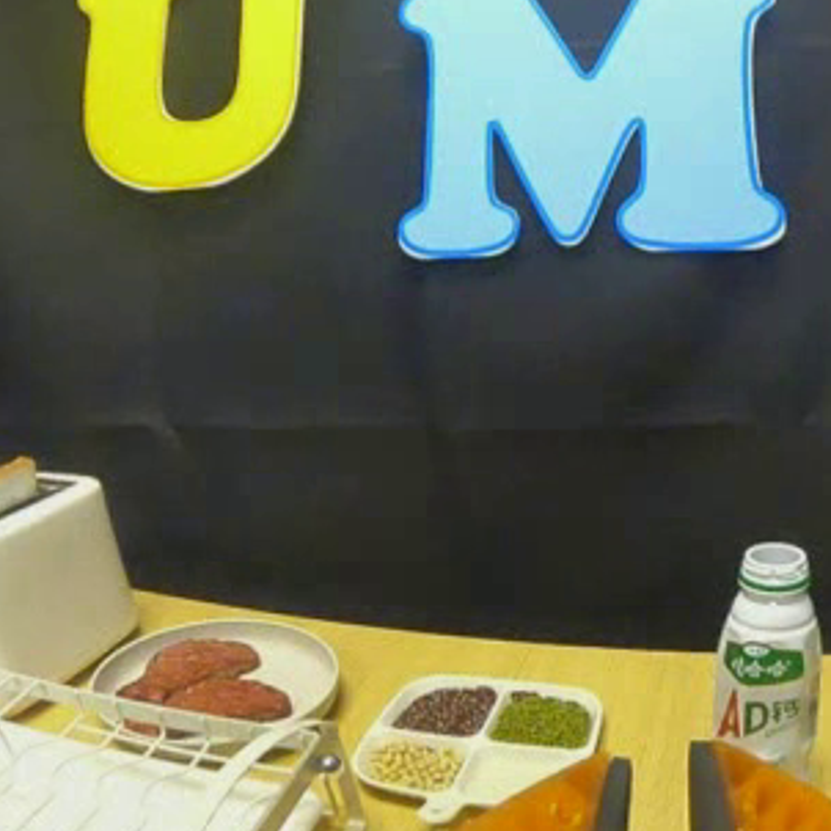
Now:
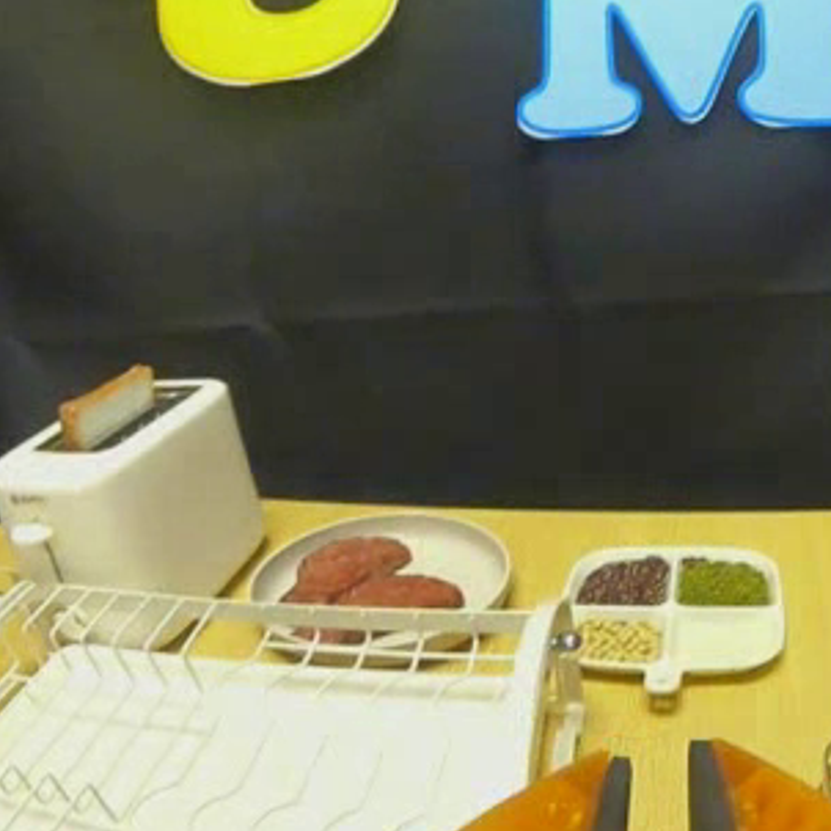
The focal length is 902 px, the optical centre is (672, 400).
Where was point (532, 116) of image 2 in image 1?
[412, 236]
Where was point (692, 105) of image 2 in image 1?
[569, 228]
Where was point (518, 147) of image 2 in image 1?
[400, 265]
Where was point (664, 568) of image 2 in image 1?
[492, 699]
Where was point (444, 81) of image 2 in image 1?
[336, 194]
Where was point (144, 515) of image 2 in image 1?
[0, 597]
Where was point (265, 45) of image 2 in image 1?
[174, 152]
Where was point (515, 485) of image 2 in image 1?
[380, 601]
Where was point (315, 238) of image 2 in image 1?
[210, 343]
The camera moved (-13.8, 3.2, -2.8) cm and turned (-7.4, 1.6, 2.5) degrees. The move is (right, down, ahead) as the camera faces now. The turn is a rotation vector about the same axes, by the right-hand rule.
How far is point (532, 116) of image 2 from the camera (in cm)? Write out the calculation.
In image 1: (412, 236)
Lens distortion: too large to triangulate
Depth by eye ≈ 78.0 cm
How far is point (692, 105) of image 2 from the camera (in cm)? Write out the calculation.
In image 1: (569, 228)
Lens distortion: too large to triangulate
Depth by eye ≈ 77.8 cm
